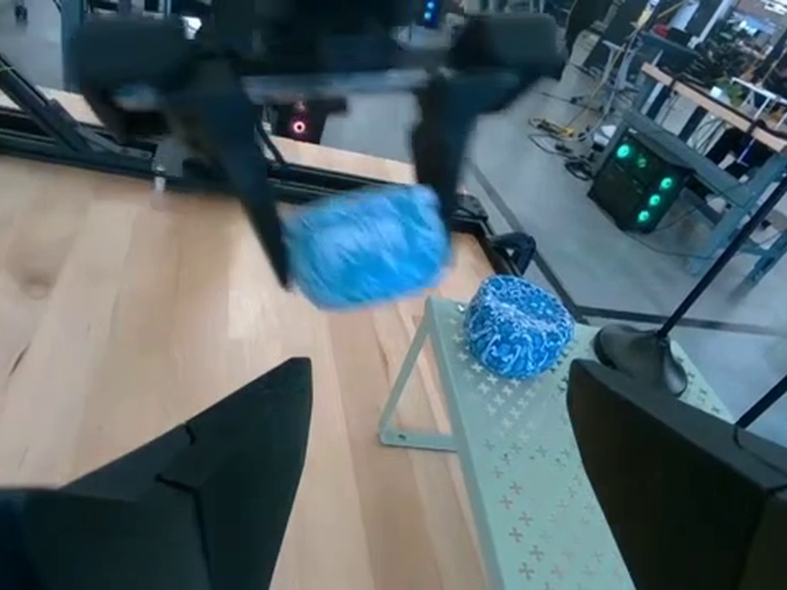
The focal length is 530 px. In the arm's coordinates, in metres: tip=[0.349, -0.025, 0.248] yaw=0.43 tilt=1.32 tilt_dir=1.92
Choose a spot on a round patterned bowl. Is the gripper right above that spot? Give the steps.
Round patterned bowl: pixel (517, 318)
Going straight down, the gripper lands: below the picture
Offset right in the picture ≈ 0.089 m
Offset up in the picture ≈ 0.160 m
Picture right, in the arm's axes = (cos(yaw), sin(yaw)) = (cos(0.43), sin(0.43)) = (0.909, 0.417)
Picture up, in the arm's axes = (-sin(yaw), cos(yaw)) = (-0.417, 0.909)
Move = offset right × picture right + offset up × picture up = 0.089 × (0.909, 0.417) + 0.160 × (-0.417, 0.909) = (0.014, 0.183) m
Goal = tip + move = (0.349, -0.025) + (0.014, 0.183) = (0.363, 0.158) m
Length of the move = √(0.014² + 0.183²) = 0.184 m
Lined up (within 0.02 m)? 0.184 ≥ 0.02, so no
